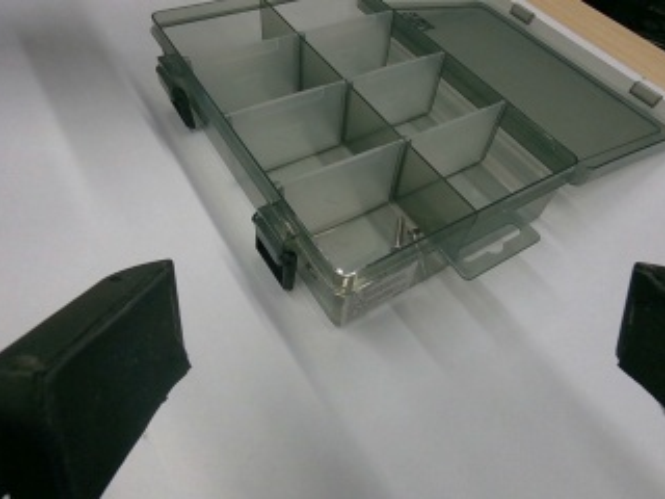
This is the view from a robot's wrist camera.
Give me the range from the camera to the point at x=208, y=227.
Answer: 21.8 centimetres
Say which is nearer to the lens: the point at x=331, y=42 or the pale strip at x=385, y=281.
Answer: The pale strip at x=385, y=281
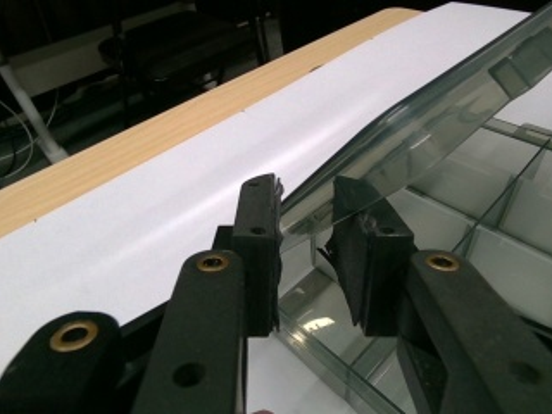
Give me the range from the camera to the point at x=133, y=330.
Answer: 6.7 centimetres
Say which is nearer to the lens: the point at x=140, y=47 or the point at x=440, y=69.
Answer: The point at x=440, y=69
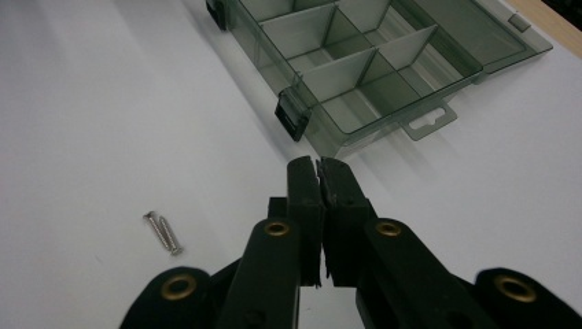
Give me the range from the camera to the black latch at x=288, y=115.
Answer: 19.0 centimetres
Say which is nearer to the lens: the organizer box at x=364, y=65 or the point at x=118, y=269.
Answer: The point at x=118, y=269
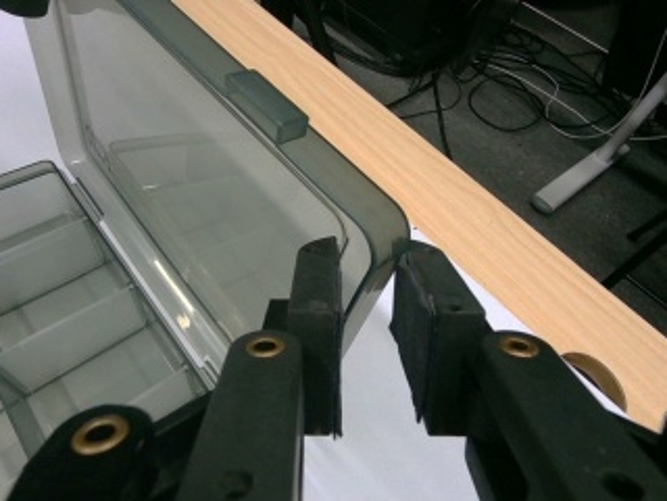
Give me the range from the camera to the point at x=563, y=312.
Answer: 32.1 centimetres
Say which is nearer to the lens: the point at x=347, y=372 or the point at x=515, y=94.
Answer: The point at x=347, y=372
